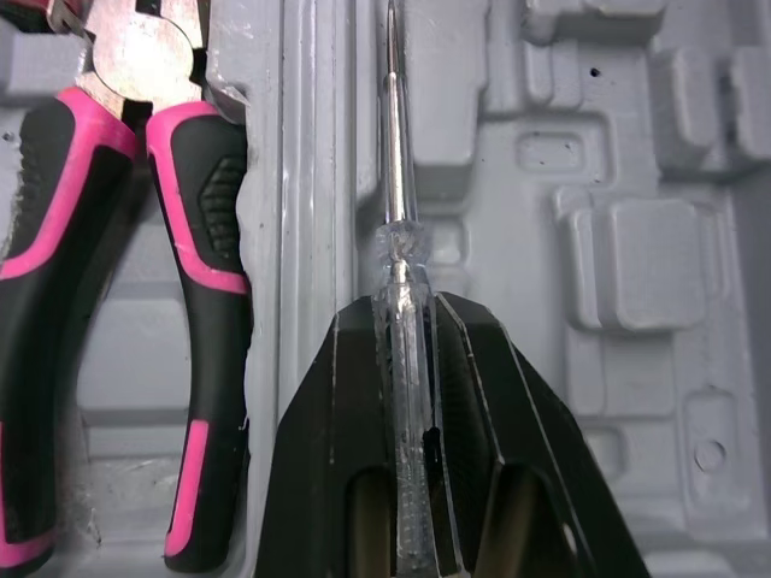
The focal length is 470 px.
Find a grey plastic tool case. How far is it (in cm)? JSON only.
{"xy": [593, 133], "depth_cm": 12.5}
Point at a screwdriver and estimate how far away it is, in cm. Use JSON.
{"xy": [402, 300], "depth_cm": 9.2}
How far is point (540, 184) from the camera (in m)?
0.12
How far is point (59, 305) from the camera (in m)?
0.10
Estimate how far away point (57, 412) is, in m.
0.11
